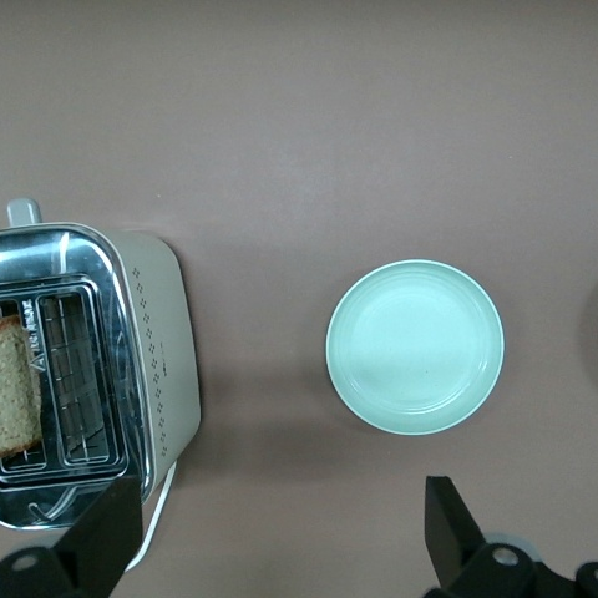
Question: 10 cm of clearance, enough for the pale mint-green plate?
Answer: Nope

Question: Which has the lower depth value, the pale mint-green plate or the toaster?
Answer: toaster

